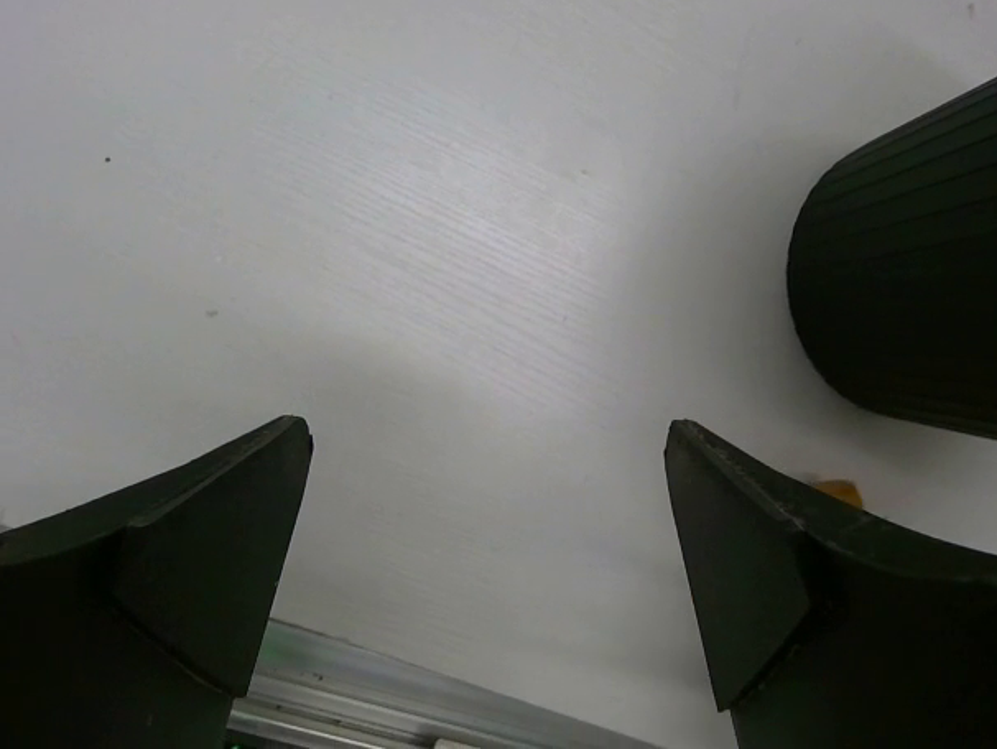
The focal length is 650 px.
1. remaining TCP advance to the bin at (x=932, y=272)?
About 0.131 metres
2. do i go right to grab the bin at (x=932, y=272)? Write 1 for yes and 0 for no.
1
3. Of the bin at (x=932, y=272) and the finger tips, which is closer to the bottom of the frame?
The finger tips
